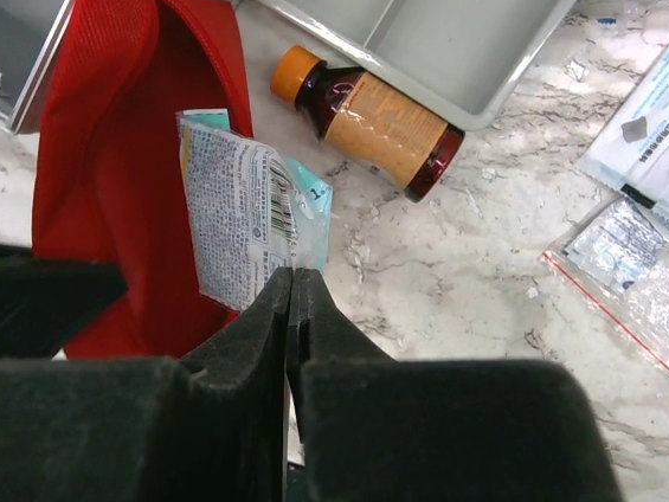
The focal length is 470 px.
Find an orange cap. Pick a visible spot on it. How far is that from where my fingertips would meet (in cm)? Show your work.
Where the fingertips would meet: pixel (295, 277), depth ≈ 14.9 cm
Orange cap: pixel (289, 75), depth ≈ 23.5 cm
Forward = object depth - fingertip depth = 23.5 - 14.9 = 8.6 cm
Right of the fingertips ≈ -0.7 cm
Down from the fingertips ≈ -9.1 cm
Straight-line distance = √(forward² + right² + down²) = √(8.6² + (-0.7)² + (-9.1)²) = 12.5 cm
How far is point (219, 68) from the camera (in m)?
0.161
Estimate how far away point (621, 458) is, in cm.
27.5
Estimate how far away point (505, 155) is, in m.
0.256
